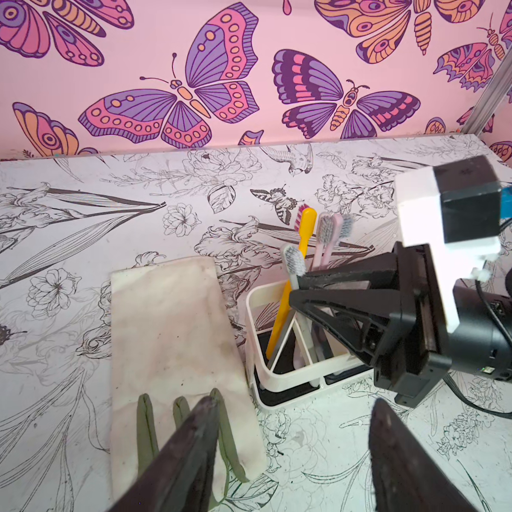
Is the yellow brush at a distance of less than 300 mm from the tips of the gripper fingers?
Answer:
Yep
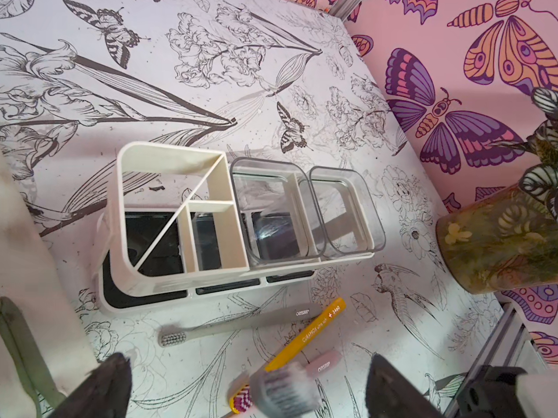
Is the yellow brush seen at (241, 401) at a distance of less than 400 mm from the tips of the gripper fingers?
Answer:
Yep
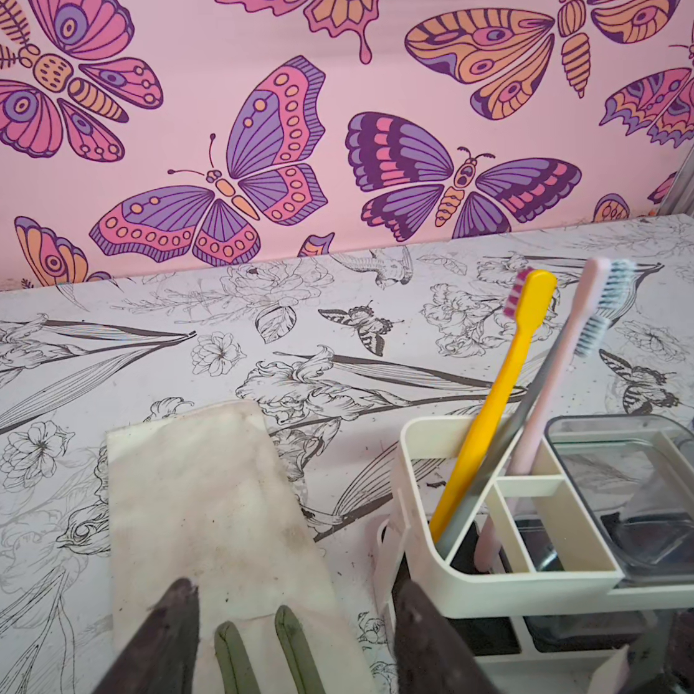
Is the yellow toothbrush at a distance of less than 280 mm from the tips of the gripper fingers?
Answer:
Yep
